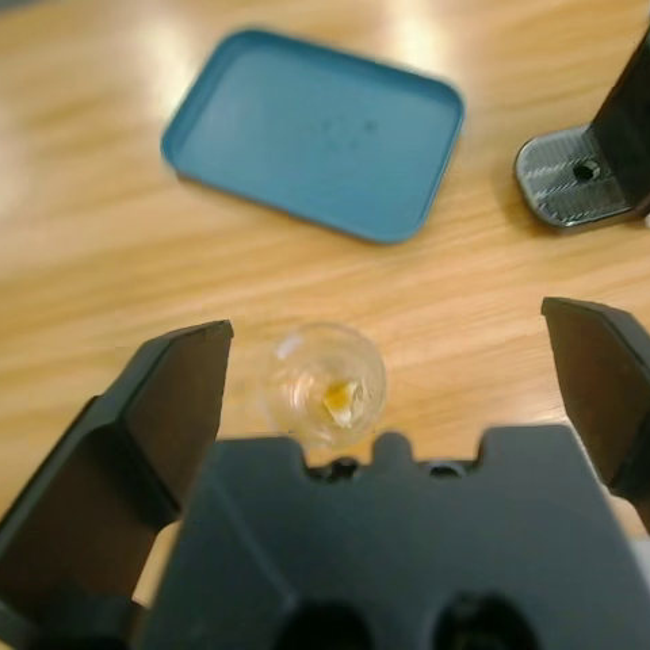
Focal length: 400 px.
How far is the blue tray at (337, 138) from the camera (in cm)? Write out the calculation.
Physical size ≈ 24.1 cm
Edge pixels: (191, 89), (442, 173)
Apparent size = √((442 − 191)² + (173 − 89)²) = 265 px
Depth = focal length × physical size ÷ apparent size = 400 × 24.1 ÷ 265 = 36.4 cm
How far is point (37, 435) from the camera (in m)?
0.30
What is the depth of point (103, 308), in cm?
32.1
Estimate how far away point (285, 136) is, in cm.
35.8
